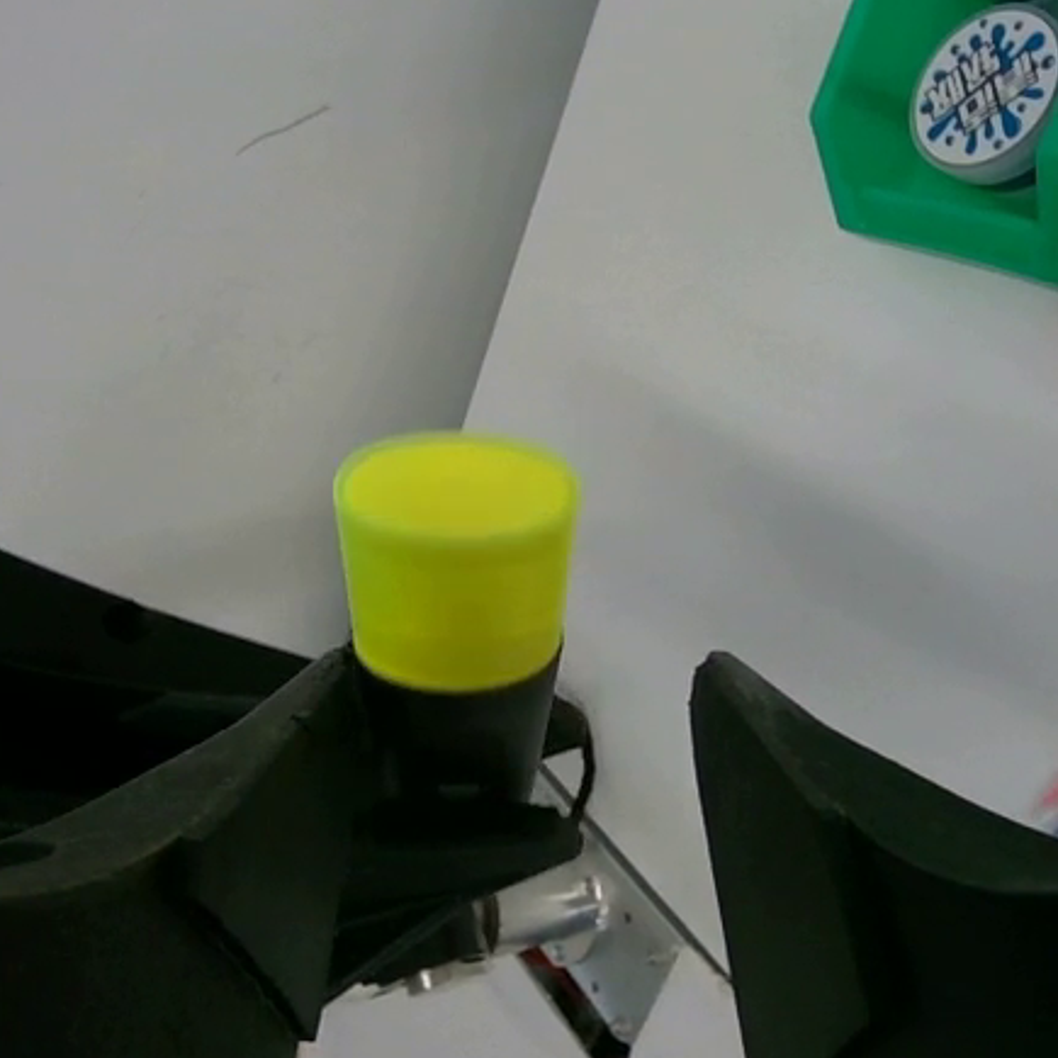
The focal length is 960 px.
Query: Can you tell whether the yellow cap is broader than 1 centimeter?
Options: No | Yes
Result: Yes
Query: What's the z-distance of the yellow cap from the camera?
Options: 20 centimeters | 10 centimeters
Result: 10 centimeters
